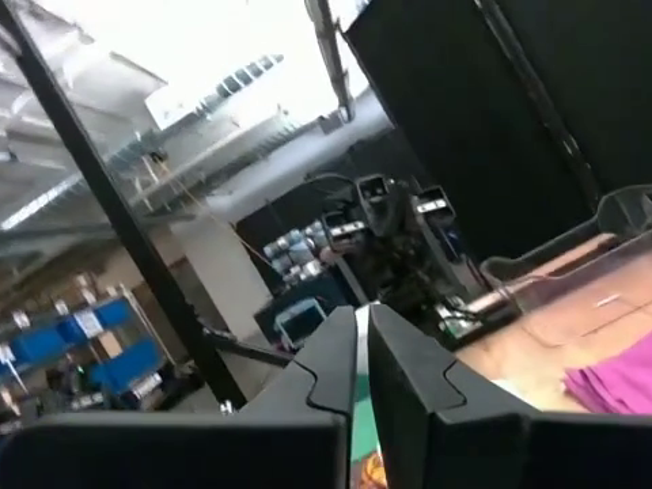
Pixel [303, 276] is less than 700 centimetres from camera, true? Write 1 for yes and 0 for no.
1
Answer this for the image: pixel [232, 222] closer to the camera than pixel [174, 405]? Write 1 for yes and 0 for no.
0
Check whether the distance from the camera to pixel [510, 213] is below 80 centimetres. Write 1 for yes and 0 for no.
0
Determine the distance from pixel [174, 405] to pixel [500, 340].
The Euclidean distance from pixel [174, 405] to pixel [500, 340] measures 72 centimetres.
What's the range from the camera to pixel [398, 98]?
The estimated depth of pixel [398, 98] from the camera is 154 centimetres.
How much larger is the depth of pixel [500, 340] than that of pixel [533, 281]?
Pixel [500, 340] sits deeper in the scene than pixel [533, 281], by 10 centimetres.
